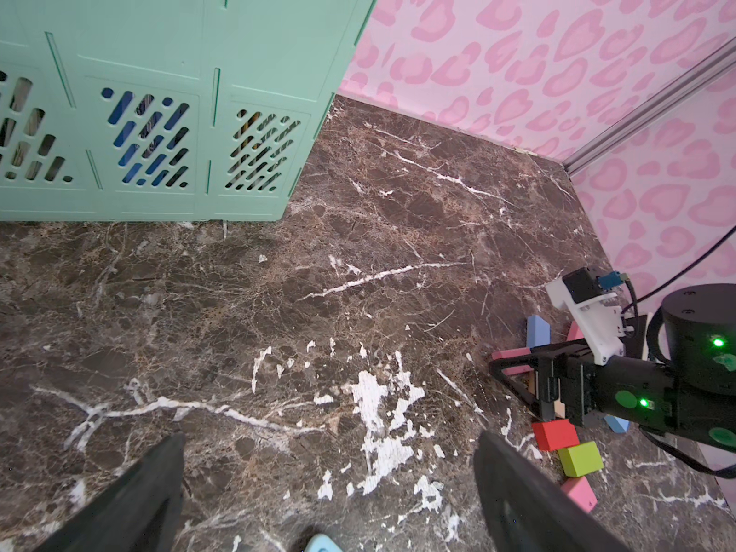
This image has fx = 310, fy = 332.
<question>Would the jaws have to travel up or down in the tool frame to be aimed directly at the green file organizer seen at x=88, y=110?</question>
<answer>Up.</answer>
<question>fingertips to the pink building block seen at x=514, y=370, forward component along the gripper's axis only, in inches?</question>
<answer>8.9 in.</answer>
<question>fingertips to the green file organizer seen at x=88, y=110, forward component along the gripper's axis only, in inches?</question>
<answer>6.1 in.</answer>
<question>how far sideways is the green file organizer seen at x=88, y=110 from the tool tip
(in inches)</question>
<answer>Left 6.0 in.</answer>
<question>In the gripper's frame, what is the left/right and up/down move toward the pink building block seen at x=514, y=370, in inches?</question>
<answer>Right 8.9 in and down 7.2 in.</answer>
